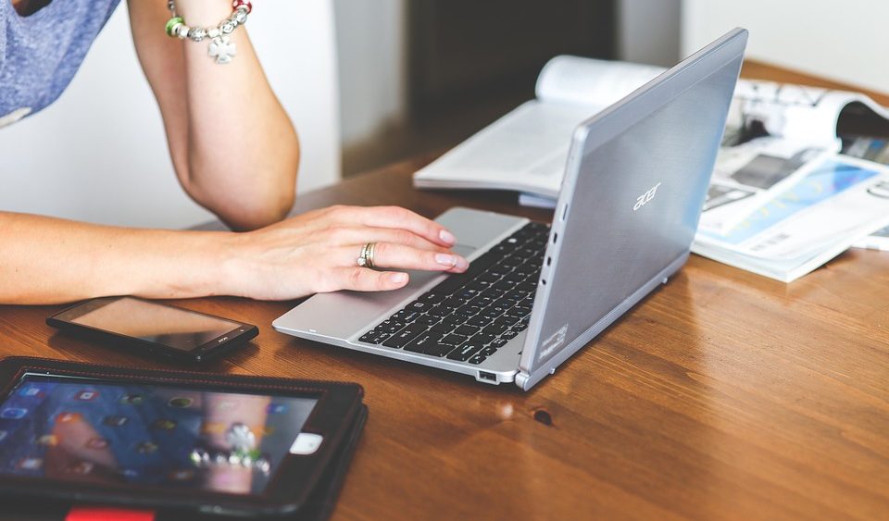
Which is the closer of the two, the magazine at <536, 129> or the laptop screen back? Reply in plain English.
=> I'd say the laptop screen back.
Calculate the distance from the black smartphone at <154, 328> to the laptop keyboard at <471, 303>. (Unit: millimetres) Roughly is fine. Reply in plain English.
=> 210 millimetres or so.
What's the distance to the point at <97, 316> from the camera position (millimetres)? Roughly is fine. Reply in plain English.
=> The depth is 994 millimetres.
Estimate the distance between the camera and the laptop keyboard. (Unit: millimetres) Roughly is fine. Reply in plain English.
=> Around 988 millimetres.
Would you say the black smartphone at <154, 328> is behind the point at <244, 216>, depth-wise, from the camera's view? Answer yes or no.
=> no
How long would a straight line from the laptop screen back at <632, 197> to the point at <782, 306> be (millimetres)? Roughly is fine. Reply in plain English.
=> Roughly 168 millimetres in a straight line.
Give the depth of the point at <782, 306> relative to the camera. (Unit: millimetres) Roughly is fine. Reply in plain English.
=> Close to 1014 millimetres.
